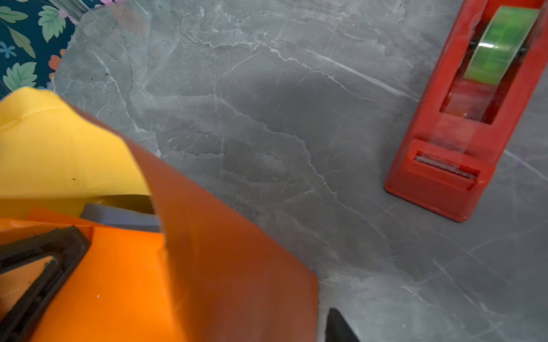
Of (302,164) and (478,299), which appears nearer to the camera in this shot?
(478,299)

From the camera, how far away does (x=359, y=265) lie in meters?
0.20

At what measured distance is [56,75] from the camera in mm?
524

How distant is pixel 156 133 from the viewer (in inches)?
13.59

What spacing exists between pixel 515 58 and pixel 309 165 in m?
0.15

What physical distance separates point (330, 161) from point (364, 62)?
10.7 centimetres

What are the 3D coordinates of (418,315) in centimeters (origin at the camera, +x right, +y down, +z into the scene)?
(10.5, 9.8, 18.0)

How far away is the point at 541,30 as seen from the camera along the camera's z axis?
15.6 centimetres

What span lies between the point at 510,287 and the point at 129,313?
0.24 metres

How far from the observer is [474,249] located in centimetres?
18.3

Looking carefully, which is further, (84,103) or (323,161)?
(84,103)

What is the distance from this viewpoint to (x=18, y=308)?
0.11m

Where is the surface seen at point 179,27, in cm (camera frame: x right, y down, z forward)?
(-15.9, -22.3, 41.5)

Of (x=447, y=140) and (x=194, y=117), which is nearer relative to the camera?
(x=447, y=140)

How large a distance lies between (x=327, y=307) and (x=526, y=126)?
0.20m

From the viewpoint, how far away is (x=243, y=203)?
260mm

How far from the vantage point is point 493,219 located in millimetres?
185

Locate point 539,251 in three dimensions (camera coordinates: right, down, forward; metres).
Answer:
(0.179, 0.051, 0.171)

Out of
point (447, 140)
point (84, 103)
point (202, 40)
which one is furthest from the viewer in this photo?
point (84, 103)

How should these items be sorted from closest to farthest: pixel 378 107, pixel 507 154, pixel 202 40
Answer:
pixel 507 154 < pixel 378 107 < pixel 202 40

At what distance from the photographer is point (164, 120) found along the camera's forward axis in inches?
13.72

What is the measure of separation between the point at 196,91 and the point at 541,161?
356 mm
